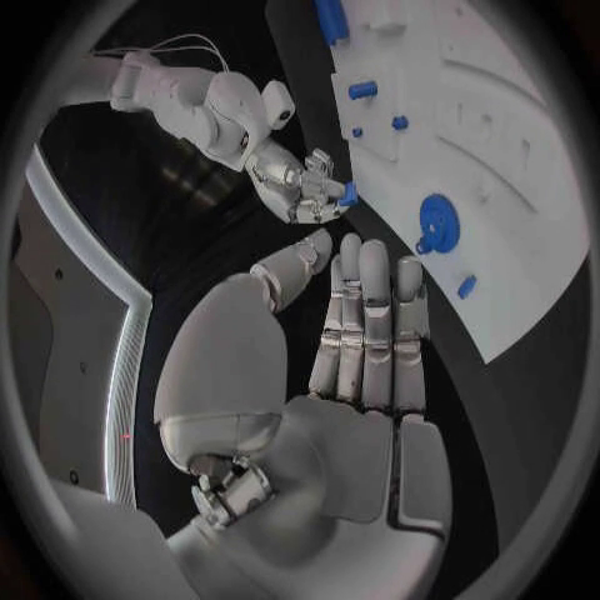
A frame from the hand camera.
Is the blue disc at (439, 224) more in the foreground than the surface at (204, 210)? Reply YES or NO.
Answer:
YES
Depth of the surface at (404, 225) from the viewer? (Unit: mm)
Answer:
~257 mm
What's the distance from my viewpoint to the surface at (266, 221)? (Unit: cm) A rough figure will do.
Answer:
~113 cm
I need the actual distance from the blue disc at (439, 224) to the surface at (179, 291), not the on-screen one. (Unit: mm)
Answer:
~1479 mm
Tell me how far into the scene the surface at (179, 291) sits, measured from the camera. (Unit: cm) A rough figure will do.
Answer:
~113 cm
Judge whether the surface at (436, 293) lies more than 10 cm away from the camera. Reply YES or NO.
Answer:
YES
